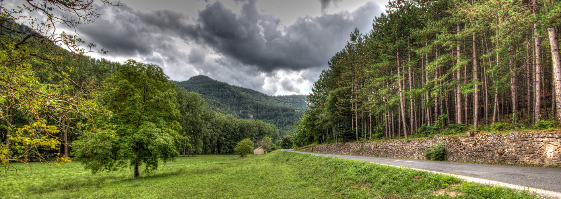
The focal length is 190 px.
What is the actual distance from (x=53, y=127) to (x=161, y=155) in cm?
1097

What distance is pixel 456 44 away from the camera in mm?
15320

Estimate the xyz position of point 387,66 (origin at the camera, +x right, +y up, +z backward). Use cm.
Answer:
(1163, 362, -2122)

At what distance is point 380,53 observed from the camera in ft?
70.6

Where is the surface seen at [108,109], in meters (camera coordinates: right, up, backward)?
(-12.38, -0.70, -14.01)

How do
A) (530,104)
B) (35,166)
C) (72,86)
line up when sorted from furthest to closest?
(35,166)
(530,104)
(72,86)

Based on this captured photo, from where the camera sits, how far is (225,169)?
1958cm

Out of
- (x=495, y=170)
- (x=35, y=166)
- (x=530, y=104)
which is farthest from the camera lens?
(x=35, y=166)

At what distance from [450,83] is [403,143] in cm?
589

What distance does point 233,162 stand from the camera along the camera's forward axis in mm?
30781

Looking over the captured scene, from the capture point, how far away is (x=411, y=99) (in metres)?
19.9

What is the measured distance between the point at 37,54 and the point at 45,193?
33.9ft

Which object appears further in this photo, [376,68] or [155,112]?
[376,68]

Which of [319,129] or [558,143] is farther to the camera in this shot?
[319,129]

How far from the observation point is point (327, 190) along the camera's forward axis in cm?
932

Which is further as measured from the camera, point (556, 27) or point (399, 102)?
point (399, 102)

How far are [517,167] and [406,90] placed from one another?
471 inches

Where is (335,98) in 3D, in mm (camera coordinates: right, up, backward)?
(8961, 227, -31750)

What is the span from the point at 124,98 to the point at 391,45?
2385 centimetres

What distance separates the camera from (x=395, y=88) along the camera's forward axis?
2381cm

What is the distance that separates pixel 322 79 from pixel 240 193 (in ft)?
107

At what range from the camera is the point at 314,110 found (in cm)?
3988

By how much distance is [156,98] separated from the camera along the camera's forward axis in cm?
1490
